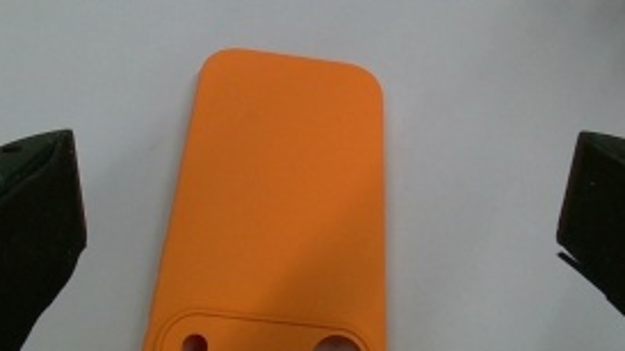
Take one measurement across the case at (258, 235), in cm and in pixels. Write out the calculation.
True size ≈ 7.4 cm
Edges: (167, 235), (384, 235)
Size in the image = 384 - 167 = 217 px
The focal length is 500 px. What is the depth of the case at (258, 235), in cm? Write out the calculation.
Distance = focal length · true size / size in the image = 500 · 7.4 / 217 = 17.1 cm
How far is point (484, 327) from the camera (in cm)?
17.5
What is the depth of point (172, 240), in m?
0.164
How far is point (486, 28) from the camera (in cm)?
24.4
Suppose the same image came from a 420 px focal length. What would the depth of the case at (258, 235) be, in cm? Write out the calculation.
Distance = focal length · true size / size in the image = 420 · 7.4 / 217 = 14.3 cm
